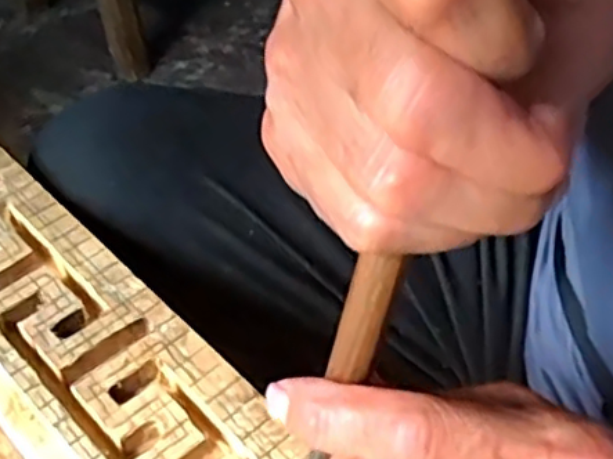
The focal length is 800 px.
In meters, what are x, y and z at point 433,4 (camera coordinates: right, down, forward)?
(0.025, -0.044, 0.158)

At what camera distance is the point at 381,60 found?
17.0cm

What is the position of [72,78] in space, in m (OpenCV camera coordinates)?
(-0.383, -0.248, 1.275)

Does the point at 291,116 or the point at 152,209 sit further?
the point at 152,209

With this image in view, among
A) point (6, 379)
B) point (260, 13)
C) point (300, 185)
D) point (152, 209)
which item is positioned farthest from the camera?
point (260, 13)

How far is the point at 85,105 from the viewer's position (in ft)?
1.411

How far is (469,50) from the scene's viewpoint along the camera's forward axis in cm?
16.6

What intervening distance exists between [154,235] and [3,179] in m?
0.083

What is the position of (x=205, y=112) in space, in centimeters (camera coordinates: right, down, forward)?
(-5.5, -6.3, 42.8)

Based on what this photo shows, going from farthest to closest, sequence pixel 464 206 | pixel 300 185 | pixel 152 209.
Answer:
pixel 152 209
pixel 300 185
pixel 464 206

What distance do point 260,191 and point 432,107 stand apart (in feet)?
0.874

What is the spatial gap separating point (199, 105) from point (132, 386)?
0.164 m

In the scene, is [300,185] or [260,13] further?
[260,13]

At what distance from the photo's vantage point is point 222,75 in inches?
52.45

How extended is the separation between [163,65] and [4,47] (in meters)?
0.280

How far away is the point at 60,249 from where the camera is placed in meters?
0.373

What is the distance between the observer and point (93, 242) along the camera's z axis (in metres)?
0.377

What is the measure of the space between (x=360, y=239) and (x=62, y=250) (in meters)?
0.217

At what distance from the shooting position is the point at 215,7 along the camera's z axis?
145.3cm

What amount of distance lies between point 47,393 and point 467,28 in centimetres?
23.3

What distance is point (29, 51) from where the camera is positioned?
1.332 m

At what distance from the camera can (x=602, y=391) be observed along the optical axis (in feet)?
1.248

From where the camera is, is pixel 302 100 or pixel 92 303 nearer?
pixel 302 100
